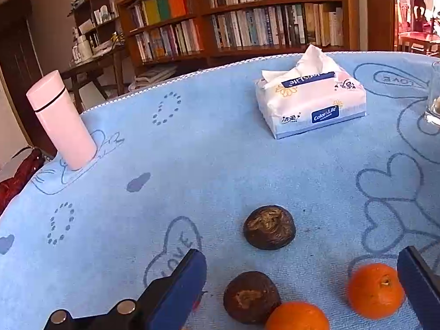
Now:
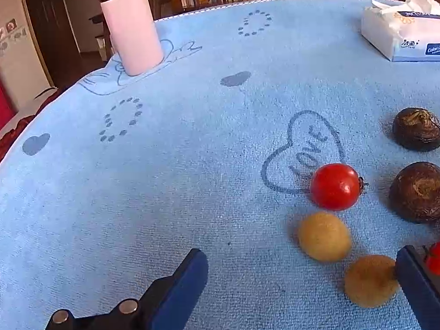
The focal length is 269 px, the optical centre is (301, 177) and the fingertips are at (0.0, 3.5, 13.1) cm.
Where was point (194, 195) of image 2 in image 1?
[105, 294]
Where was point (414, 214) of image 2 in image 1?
[236, 320]
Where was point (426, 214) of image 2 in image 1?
[245, 320]
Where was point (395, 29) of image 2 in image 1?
[273, 107]
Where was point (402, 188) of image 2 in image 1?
[227, 298]
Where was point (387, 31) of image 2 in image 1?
[267, 109]
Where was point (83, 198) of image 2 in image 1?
[41, 290]
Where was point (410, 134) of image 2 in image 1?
[257, 237]
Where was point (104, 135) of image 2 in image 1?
[50, 238]
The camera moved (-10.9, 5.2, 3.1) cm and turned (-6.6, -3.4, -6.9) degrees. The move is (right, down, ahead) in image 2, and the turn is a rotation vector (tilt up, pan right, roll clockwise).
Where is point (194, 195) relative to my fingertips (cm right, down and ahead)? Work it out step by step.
Same point in image 1: (105, 294)
Lens distortion: too large to triangulate
Depth ≈ 16.9 cm
Right of the camera ≈ -7.1 cm
Down from the camera ≈ 1.2 cm
From the fingertips = (right, down, depth) - fingertips = (-7.1, 1.2, 16.9) - (0.0, 3.5, 13.1) = (-7.1, -2.3, 3.8) cm
Is that point where the fingertips would close? no
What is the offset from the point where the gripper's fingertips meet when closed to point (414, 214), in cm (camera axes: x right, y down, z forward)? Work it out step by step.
Same point in image 1: (236, 320)
Lens distortion: too large to triangulate
Depth ≈ 14.4 cm
Right of the camera ≈ 6.5 cm
Down from the camera ≈ 2.2 cm
From the fingertips = (right, down, depth) - fingertips = (6.5, 2.2, 14.4) - (0.0, 3.5, 13.1) = (6.5, -1.3, 1.3) cm
Is that point where the fingertips would close? no
